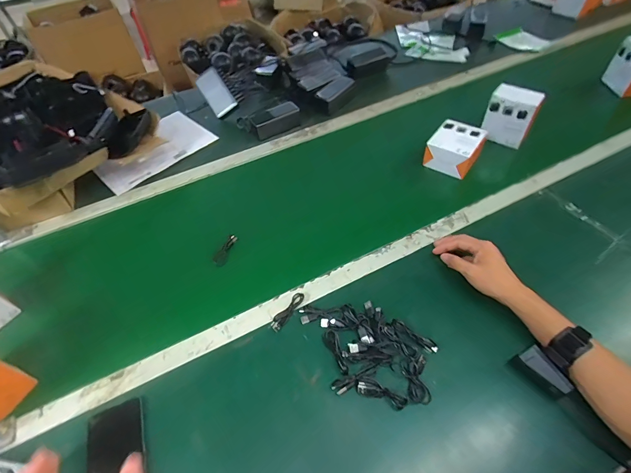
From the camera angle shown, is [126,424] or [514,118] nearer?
[126,424]

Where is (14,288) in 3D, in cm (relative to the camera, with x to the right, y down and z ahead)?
(-63.9, 11.1, 72.6)

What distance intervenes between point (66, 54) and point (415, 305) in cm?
248.3

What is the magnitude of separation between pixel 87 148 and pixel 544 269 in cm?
93.6

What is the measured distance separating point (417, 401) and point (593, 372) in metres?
0.225

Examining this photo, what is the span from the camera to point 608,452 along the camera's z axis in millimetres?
426

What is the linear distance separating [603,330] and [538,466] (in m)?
0.282

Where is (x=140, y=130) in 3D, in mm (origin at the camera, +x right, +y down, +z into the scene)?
(-397, -242, 777)

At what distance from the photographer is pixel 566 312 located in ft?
1.962

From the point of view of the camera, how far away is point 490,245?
1.834 ft

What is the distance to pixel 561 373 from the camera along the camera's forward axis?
461 mm

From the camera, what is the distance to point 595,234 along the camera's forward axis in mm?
629

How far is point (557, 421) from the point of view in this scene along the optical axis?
446 millimetres

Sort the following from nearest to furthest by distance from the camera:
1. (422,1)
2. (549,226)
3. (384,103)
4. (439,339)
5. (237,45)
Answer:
(439,339) → (549,226) → (384,103) → (237,45) → (422,1)

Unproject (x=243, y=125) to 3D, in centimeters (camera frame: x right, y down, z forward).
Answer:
(-20.1, -30.9, 95.2)

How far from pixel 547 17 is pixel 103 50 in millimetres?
2291

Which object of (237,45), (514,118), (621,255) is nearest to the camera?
(621,255)

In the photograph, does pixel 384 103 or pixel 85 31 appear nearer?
pixel 384 103

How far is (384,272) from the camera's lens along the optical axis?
2.025 feet

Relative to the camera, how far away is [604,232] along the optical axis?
63.0cm

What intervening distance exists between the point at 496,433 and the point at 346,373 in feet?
0.680

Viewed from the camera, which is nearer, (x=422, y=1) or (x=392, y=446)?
(x=392, y=446)

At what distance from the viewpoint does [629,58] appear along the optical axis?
2.918 ft
